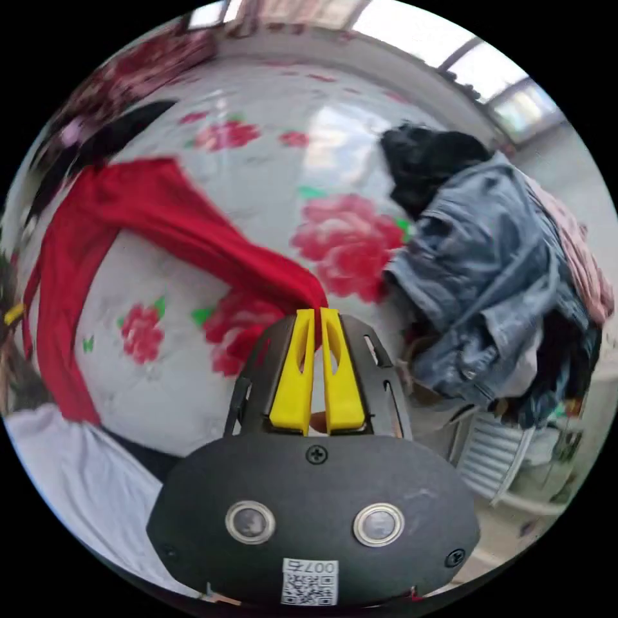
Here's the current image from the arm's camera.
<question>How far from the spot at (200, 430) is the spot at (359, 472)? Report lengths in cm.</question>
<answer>25.2</answer>
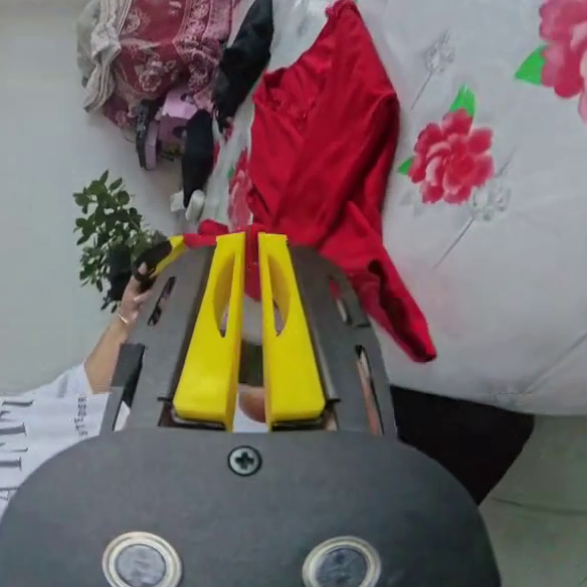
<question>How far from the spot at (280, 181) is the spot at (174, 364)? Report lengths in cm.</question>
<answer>39.9</answer>
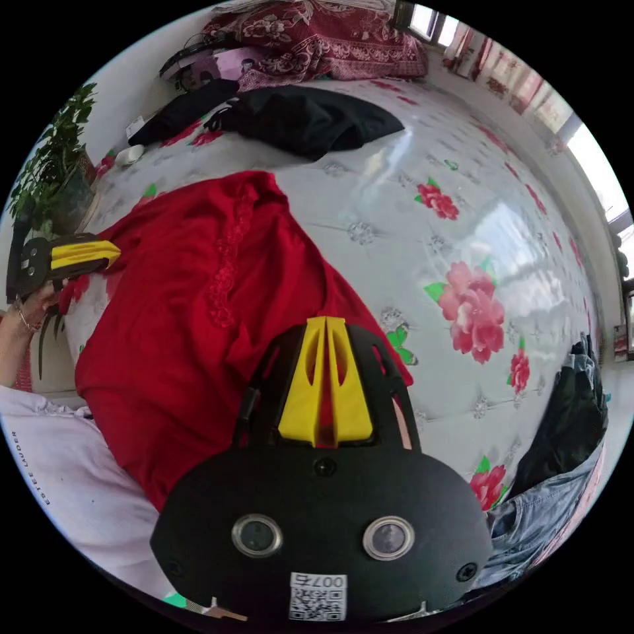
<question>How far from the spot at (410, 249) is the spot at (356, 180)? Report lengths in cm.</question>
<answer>13.1</answer>
